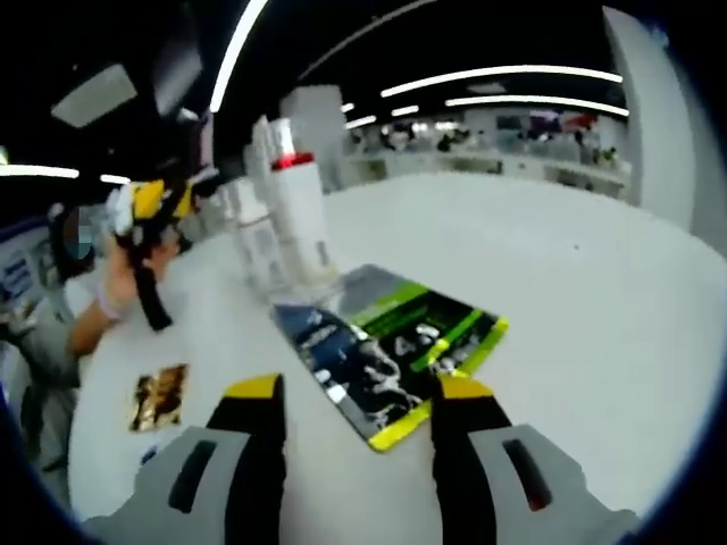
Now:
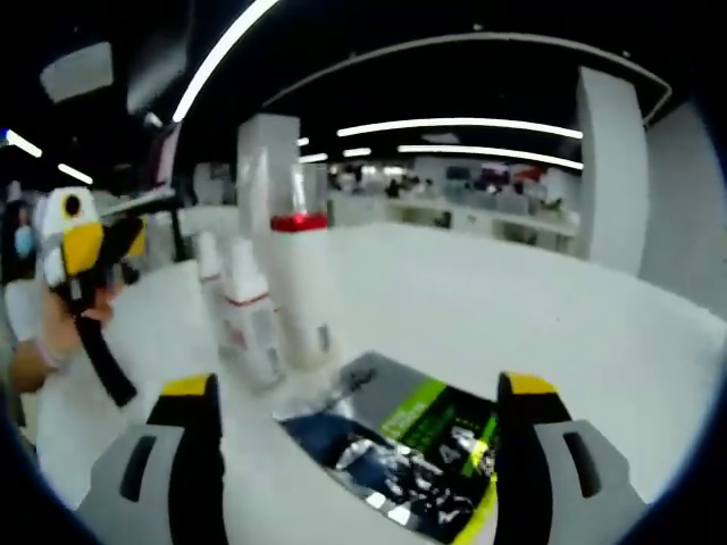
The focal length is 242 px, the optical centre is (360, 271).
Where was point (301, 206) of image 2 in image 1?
[290, 147]
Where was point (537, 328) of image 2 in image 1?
[552, 251]
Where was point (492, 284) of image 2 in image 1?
[515, 213]
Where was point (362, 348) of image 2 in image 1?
[363, 262]
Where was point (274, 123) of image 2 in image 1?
[313, 93]
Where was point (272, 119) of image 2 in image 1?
[311, 90]
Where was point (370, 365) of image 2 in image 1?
[364, 273]
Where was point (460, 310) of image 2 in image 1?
[470, 233]
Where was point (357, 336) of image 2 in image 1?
[362, 255]
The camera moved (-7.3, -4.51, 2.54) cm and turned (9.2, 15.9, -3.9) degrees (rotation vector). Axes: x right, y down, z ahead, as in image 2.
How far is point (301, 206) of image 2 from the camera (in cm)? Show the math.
Match in image 1: (290, 147)
Lens distortion: too large to triangulate
Depth by eye ≈ 16.0 cm
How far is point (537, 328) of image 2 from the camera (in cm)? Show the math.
Match in image 1: (552, 251)
Lens distortion: too large to triangulate
Depth by eye ≈ 24.3 cm
